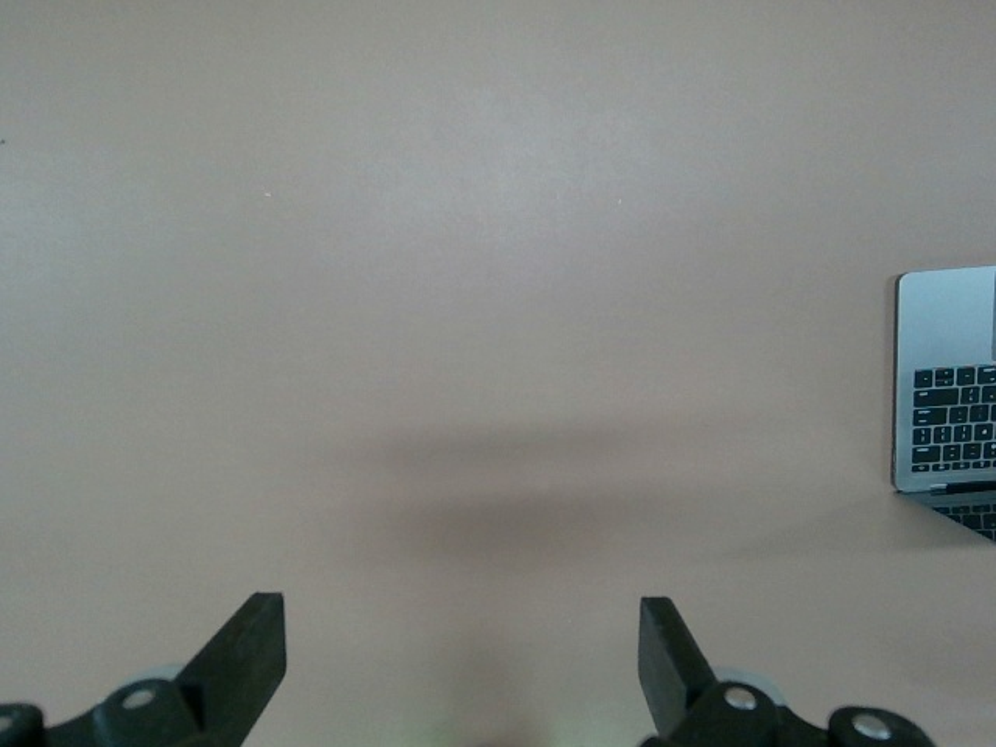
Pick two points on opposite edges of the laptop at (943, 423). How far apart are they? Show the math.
Actual size: about 23.1 cm
Endpoints: (943, 270), (943, 514)
Size in the image = 514 - 270 = 244 px
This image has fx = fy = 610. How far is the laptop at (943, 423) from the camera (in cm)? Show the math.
Distance from the camera = focal length * actual size / size in the image = 610 * 23.1 / 244 = 57.8 cm
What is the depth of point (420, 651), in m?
0.636
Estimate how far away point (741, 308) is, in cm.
56.5
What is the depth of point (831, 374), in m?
0.570
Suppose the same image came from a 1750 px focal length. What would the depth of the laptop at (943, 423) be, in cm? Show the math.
Distance from the camera = focal length * actual size / size in the image = 1750 * 23.1 / 244 = 165.7 cm
